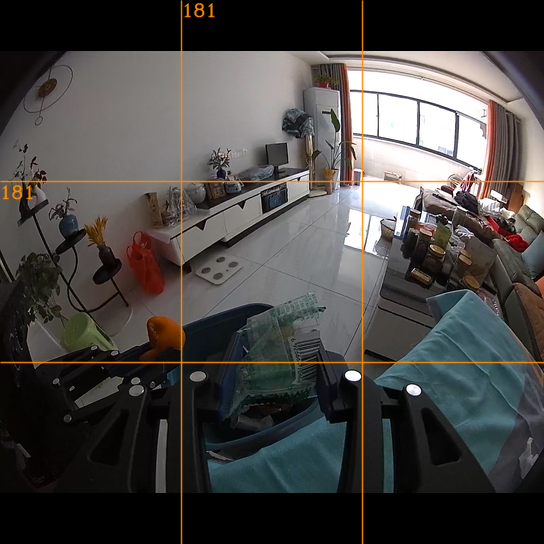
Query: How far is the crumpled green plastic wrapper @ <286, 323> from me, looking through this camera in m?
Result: 0.10m
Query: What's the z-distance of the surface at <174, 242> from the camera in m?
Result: 1.27m
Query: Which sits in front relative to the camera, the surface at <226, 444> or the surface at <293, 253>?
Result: the surface at <226, 444>
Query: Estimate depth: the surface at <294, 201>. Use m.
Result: 2.42m
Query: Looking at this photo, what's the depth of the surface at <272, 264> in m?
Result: 1.53m
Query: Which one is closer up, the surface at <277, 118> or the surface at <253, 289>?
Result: the surface at <253, 289>
